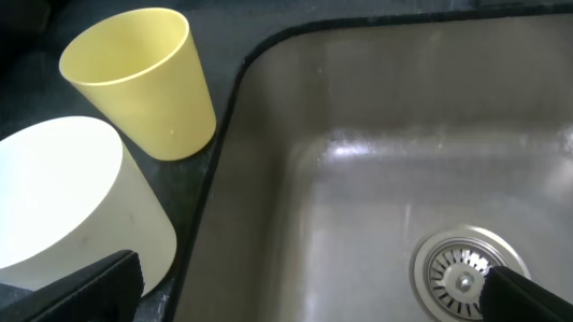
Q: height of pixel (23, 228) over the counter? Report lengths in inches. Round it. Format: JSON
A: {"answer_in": 3}
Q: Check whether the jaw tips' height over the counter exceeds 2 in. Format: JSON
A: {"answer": true}
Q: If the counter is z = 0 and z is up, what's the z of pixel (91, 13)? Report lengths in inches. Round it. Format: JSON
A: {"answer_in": 0}
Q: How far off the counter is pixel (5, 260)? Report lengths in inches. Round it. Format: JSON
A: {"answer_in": 3}
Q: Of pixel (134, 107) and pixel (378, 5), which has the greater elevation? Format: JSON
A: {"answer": "pixel (134, 107)"}
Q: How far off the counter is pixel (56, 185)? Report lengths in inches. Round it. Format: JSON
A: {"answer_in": 3}
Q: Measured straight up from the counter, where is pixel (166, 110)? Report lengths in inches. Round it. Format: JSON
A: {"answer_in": 2}
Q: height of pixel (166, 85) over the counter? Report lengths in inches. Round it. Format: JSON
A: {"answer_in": 3}
